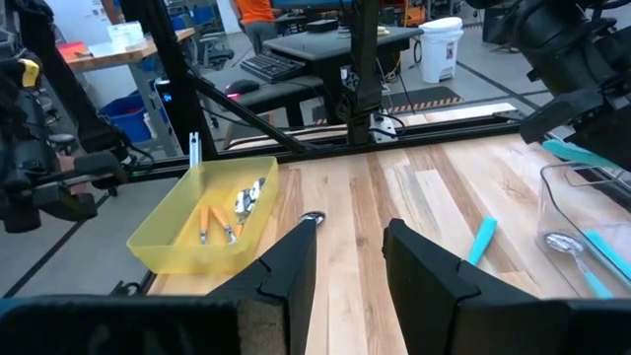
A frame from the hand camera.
Question: Is the yellow tray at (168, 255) further left than the gripper is?
Answer: yep

Question: Approach-axis distance from fingertips to the yellow tray, please. Tell me briefly.
Answer: Around 0.308m to go.

